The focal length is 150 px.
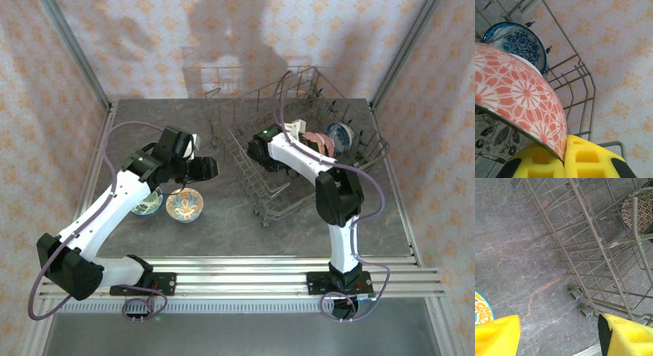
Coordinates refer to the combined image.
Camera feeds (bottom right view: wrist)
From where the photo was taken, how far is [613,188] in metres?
0.43

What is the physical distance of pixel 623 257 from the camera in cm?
45.1

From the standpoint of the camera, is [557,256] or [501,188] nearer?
[501,188]

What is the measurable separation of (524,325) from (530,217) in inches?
8.72

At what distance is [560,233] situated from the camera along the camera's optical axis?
0.34m

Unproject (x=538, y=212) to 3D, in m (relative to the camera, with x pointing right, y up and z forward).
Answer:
(-0.055, 0.117, 0.309)

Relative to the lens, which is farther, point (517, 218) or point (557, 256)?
point (557, 256)

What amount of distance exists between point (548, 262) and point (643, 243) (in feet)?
1.12

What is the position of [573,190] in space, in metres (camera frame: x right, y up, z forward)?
(0.010, 0.083, 0.160)

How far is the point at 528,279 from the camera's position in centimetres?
29.7

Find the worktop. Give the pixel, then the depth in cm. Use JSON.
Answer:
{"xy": [496, 233], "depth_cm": 26.5}

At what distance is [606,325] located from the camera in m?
0.08

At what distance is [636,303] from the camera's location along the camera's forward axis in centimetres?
48.5

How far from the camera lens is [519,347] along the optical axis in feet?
0.94

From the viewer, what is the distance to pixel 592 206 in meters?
0.39

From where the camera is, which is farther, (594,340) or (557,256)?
(594,340)

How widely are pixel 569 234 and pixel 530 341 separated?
25.1cm

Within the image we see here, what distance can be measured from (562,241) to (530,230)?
0.08 m
